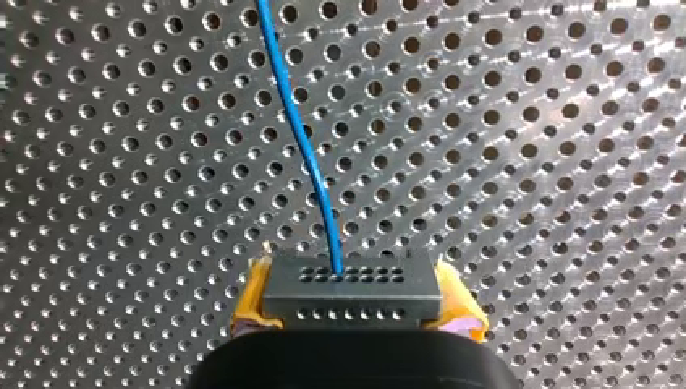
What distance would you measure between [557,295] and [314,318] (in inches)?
9.10

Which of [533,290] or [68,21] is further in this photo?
[533,290]

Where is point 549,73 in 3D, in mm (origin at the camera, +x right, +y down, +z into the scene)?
(104, -68, 249)

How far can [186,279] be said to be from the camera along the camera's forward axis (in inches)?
12.42

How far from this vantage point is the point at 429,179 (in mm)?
274

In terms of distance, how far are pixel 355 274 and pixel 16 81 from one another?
25.2cm

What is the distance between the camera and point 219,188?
28.5 centimetres

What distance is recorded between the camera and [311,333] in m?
0.084

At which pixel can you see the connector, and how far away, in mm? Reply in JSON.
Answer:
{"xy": [351, 284], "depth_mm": 114}

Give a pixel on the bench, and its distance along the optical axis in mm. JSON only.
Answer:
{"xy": [525, 162], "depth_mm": 267}

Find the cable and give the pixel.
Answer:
[303,146]

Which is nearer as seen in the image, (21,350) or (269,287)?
(269,287)

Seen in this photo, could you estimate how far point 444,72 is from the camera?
0.825 feet

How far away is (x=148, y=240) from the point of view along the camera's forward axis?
11.86 inches

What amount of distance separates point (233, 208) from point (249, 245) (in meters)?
0.026

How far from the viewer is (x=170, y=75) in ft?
0.857

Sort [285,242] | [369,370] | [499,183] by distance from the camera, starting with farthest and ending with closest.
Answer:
[285,242]
[499,183]
[369,370]

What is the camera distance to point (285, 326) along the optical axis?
11.5 centimetres

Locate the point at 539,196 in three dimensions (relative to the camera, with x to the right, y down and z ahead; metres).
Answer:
(0.109, -0.006, 0.274)

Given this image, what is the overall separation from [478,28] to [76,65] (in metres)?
0.211
